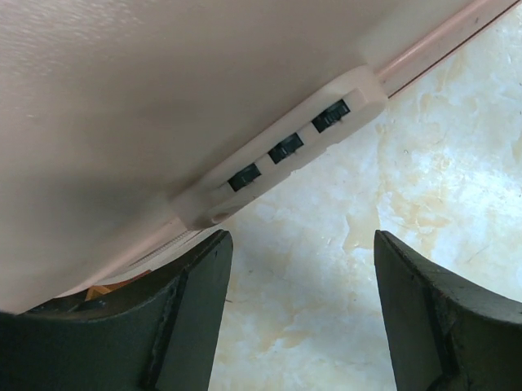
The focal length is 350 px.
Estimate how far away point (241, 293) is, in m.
0.306
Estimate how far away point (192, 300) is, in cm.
9.7
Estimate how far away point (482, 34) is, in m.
0.231
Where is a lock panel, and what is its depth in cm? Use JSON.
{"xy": [289, 150], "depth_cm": 10.3}
